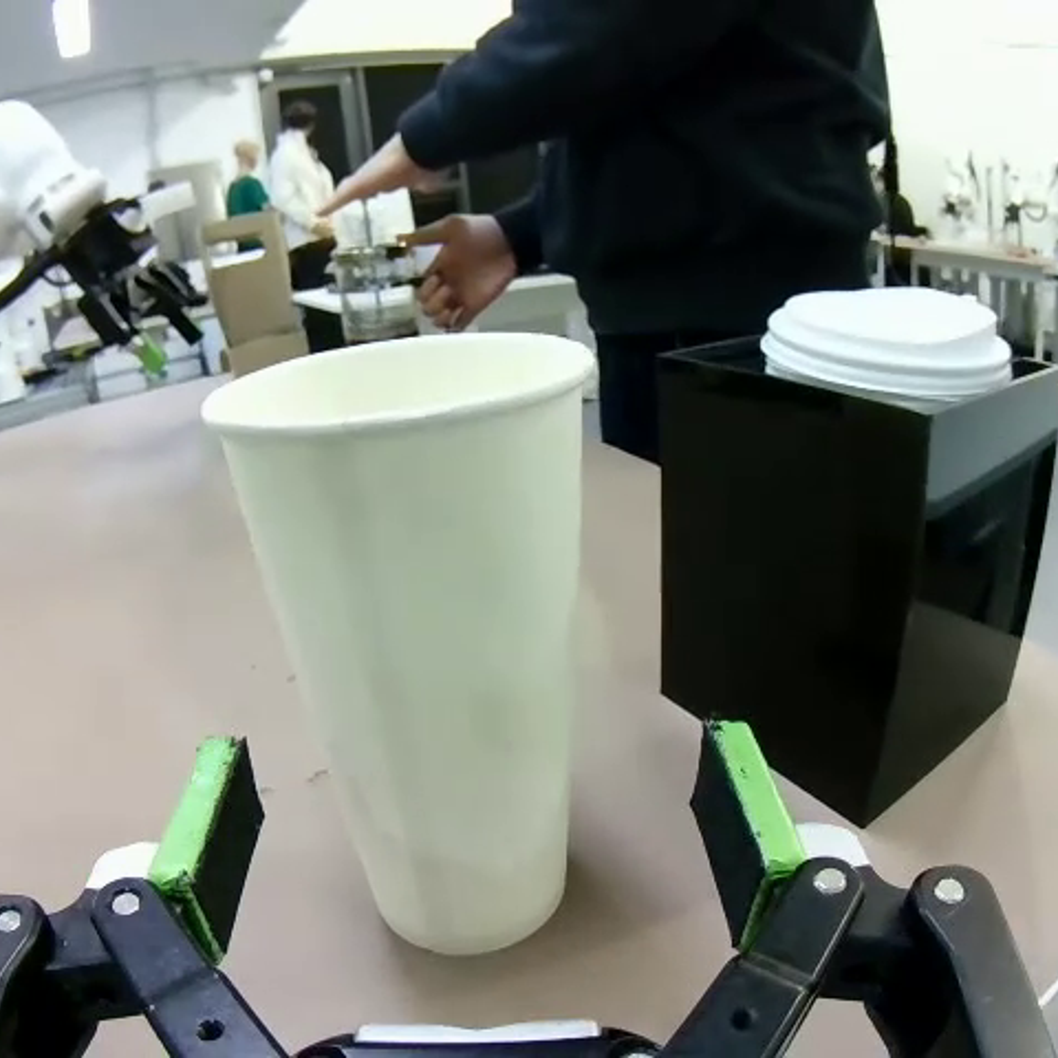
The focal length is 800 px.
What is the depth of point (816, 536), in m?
0.224
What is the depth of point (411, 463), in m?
0.143
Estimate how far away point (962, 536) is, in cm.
20.4
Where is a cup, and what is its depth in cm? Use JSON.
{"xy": [411, 640], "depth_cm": 16.0}
